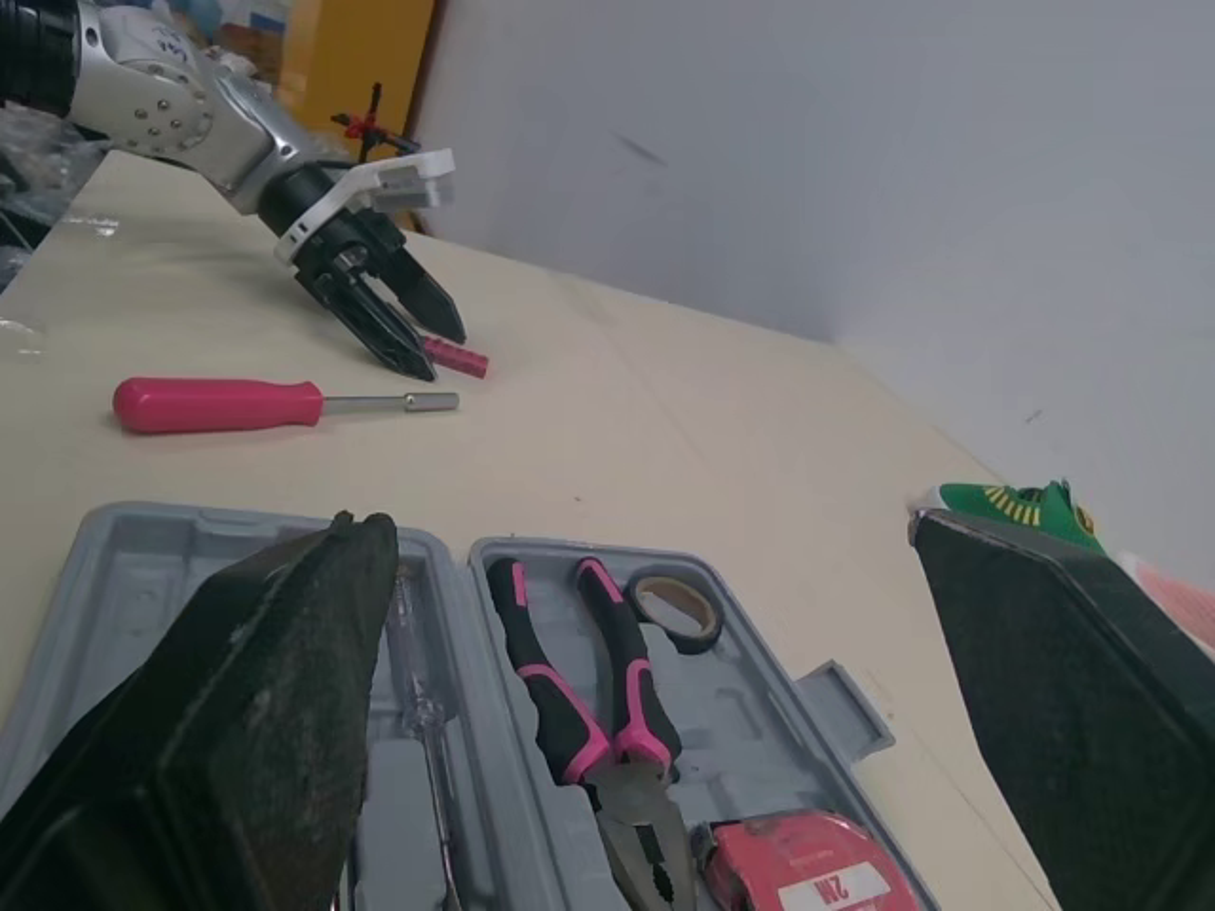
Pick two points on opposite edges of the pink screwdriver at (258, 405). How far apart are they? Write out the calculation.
True size ≈ 16.7 cm
Opposite edges: (112, 405), (458, 405)
Size in pixels = 458 - 112 = 346 px
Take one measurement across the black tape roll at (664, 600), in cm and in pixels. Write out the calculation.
True size ≈ 4.3 cm
Opposite edges: (635, 577), (715, 640)
Size in pixels = sqrt((715 - 635)^2 + (640 - 577)^2) = 102 px
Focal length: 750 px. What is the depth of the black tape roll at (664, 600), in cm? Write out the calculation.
Depth = focal length * true size / size in pixels = 750 * 4.3 / 102 = 31.6 cm
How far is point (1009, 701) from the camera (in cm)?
7.8
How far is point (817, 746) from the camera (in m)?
0.268
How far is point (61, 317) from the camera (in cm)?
36.0
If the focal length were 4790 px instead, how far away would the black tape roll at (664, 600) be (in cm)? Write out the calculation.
Depth = focal length * true size / size in pixels = 4790 * 4.3 / 102 = 201.9 cm
